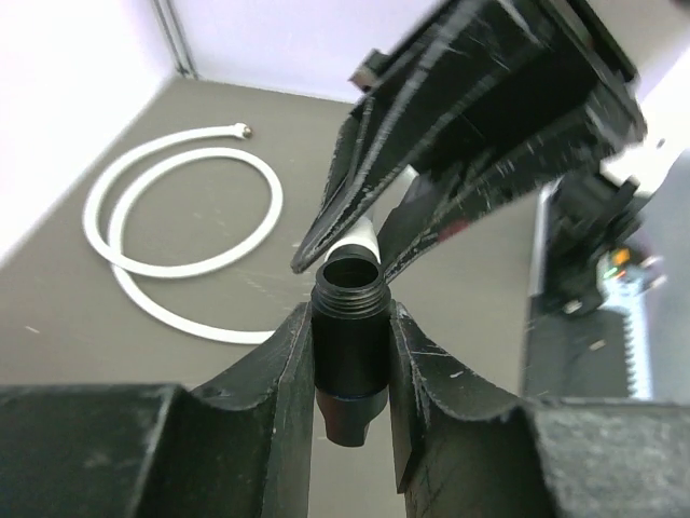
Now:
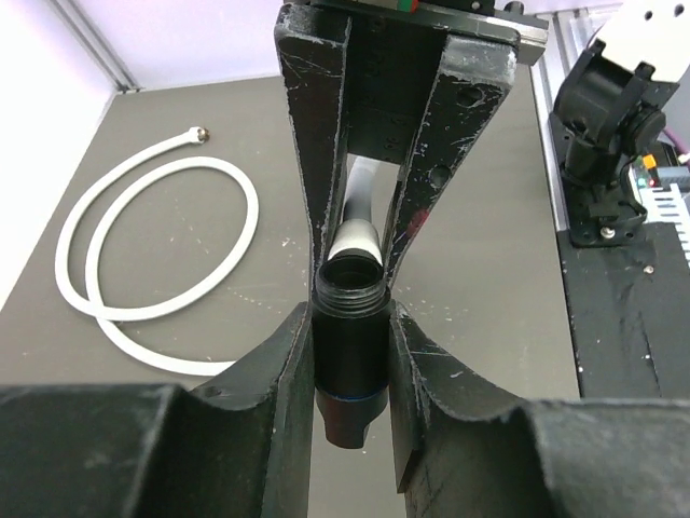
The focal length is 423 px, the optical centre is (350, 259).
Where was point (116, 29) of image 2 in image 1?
[194, 21]
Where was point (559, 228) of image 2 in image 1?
[534, 292]
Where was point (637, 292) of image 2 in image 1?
[582, 362]
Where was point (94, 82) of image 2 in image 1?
[157, 61]
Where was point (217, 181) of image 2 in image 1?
[249, 175]
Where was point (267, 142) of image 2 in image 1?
[302, 154]
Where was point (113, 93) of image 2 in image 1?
[173, 73]
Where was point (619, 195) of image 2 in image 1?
[589, 277]
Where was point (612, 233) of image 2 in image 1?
[575, 308]
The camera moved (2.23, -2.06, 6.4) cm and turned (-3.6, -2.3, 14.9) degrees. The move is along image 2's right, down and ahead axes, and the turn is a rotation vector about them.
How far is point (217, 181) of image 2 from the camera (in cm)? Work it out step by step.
Same point in image 1: (249, 175)
Lens distortion: small
Corrected for the turn = (249, 175) rotated by (3.6, 2.3, -14.9) degrees = (244, 175)
Parallax in x = 244 − 217 = 27 px
Pixels from centre = 244 − 350 = -106 px
Depth = (focal length × move right − pixels from centre × move ahead) ÷ parallax = (423 × 2.23 − (-106) × 6.4) ÷ 27 = (943.29 − (-678.4)) ÷ 27 = 1621.69 ÷ 27 = 60.1 cm
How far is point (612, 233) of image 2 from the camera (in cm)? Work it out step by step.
Same point in image 1: (575, 308)
Lens distortion: small
Corrected for the turn = (575, 308) rotated by (3.6, 2.3, -14.9) degrees = (599, 219)
Parallax in y = 219 − 233 = -14 px
Pixels from centre = 219 − 259 = -40 px
Depth = (focal length × move down − pixels from centre × move ahead) ÷ parallax = (423 × (-2.06) − (-40) × 6.4) ÷ (-14) = (-871.38 − (-256)) ÷ (-14) = -615.38 ÷ (-14) = 44.0 cm
